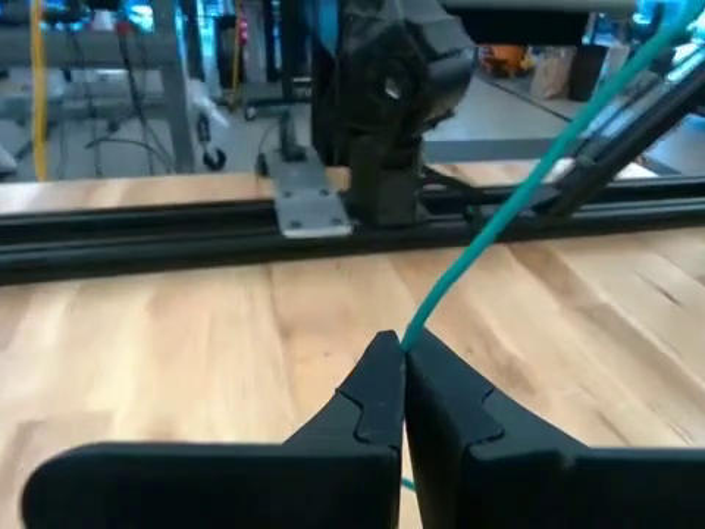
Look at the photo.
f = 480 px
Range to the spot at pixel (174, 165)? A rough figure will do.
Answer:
2060 mm.
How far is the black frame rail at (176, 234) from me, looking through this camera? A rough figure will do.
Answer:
371 mm.
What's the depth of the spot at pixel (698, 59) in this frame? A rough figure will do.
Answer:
364 mm.
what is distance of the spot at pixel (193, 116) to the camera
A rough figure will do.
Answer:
1941 mm.
